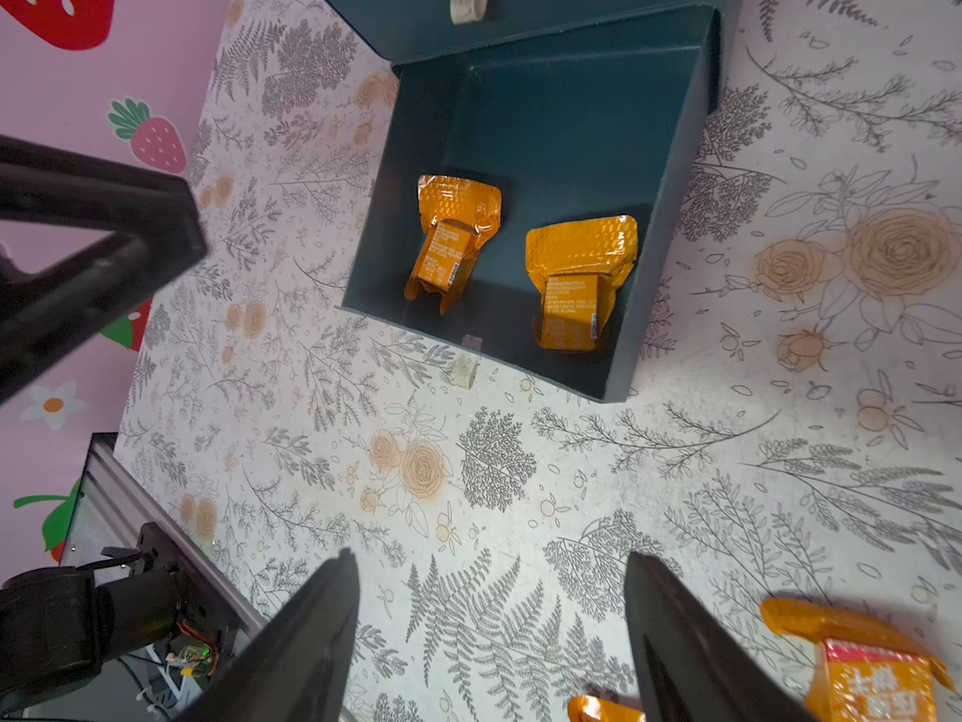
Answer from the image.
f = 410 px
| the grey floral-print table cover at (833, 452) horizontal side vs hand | right |
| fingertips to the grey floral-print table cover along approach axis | 8.8 cm |
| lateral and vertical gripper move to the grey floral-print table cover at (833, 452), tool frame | right by 16.0 cm; down by 3.5 cm |
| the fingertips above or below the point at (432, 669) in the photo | above |
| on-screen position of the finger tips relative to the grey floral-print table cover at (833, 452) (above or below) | below |
